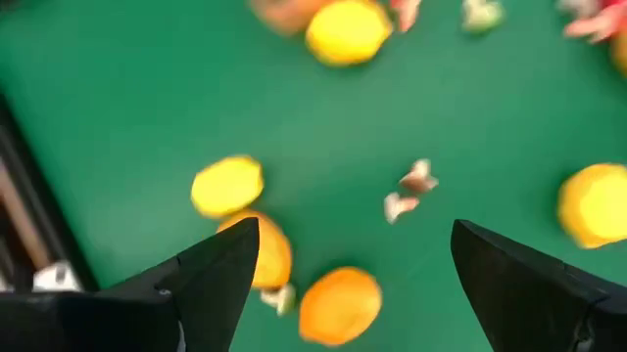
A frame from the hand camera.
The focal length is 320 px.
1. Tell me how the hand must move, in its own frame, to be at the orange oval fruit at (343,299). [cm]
The hand-frame displacement from the fingertips to the orange oval fruit at (343,299) is 1.2 cm to the right, 13.2 cm down and 12.0 cm forward.
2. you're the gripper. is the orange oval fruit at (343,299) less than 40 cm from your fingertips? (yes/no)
Yes.
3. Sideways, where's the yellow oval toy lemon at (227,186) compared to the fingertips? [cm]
For the yellow oval toy lemon at (227,186): 8.7 cm to the left.
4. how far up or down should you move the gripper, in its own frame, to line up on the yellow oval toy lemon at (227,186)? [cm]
The gripper's vertical error to the yellow oval toy lemon at (227,186), expressed in its own frame, is 4.4 cm down.
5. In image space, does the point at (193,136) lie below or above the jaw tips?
In the picture, the point at (193,136) is above the jaw tips.
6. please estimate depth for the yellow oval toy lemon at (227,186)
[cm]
About 27.5 cm.
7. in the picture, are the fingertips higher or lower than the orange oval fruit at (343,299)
In the picture, the fingertips appear higher than the orange oval fruit at (343,299).
